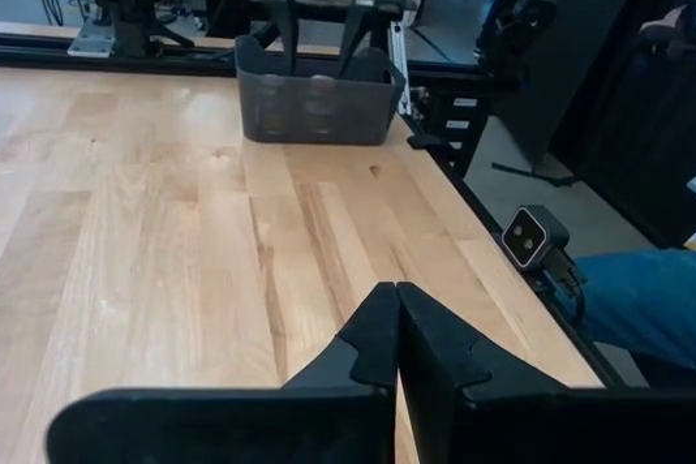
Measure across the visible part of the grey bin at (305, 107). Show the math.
Real size ~ 18.3 cm
Edges: (238, 87), (397, 103)
Size in the image = sqrt((397 - 238)**2 + (103 - 87)**2) = 160 px
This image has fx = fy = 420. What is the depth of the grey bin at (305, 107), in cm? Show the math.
Distance from the camera = focal length * real size / size in the image = 420 * 18.3 / 160 = 48.0 cm
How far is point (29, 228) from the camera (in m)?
0.336
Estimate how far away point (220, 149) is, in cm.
46.9
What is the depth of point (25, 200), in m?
0.360
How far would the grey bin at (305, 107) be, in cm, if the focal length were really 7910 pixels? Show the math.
Distance from the camera = focal length * real size / size in the image = 7910 * 18.3 / 160 = 904.7 cm
